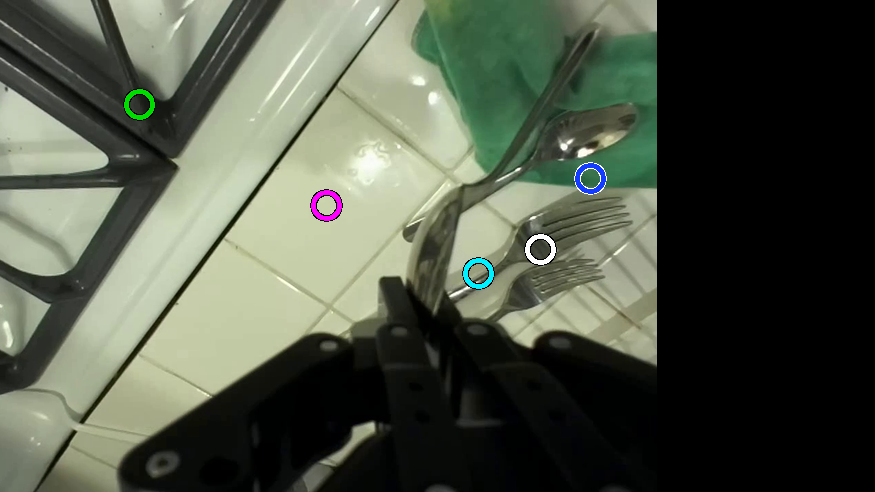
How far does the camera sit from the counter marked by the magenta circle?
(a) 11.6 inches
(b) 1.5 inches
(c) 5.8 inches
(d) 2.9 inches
(a)
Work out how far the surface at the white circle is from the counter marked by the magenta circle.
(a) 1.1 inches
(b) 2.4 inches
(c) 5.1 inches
(c)
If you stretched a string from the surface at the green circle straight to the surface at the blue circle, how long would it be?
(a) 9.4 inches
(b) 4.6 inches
(a)
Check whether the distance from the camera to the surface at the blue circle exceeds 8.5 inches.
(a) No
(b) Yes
(b)
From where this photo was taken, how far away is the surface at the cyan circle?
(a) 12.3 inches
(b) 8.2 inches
(a)
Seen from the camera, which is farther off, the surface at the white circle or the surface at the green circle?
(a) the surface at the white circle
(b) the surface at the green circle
(a)
